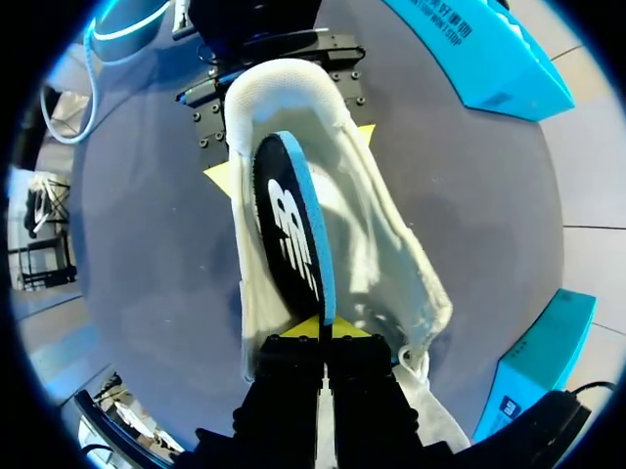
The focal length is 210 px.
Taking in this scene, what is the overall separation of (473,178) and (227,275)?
28.5cm

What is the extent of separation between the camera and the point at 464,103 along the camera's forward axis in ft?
0.60

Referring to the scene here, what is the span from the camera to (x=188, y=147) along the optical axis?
156 mm

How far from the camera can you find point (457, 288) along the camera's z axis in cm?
19.5

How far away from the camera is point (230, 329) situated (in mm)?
170

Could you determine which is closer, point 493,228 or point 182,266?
point 182,266

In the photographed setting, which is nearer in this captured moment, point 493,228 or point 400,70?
point 400,70

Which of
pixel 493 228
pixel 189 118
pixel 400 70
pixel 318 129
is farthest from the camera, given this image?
pixel 493 228

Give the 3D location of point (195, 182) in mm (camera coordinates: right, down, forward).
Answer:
(-124, -55, 160)

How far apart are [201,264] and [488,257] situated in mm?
320

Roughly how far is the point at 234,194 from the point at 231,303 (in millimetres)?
123

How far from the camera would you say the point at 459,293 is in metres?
0.20

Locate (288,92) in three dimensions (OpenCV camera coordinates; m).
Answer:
(-0.014, -0.055, 0.061)

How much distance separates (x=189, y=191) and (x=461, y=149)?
0.30 meters

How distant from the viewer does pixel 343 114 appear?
76mm

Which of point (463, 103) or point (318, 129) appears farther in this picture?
point (463, 103)

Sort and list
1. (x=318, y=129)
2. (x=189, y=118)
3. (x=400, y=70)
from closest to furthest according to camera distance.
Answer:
(x=318, y=129) < (x=189, y=118) < (x=400, y=70)

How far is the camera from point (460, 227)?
0.19 metres

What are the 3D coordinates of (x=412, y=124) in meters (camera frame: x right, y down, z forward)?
(0.090, -0.122, 0.180)

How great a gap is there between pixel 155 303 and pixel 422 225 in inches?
11.59

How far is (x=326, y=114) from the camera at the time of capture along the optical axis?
75 millimetres

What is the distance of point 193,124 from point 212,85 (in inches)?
3.70

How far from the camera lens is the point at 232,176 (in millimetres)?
84
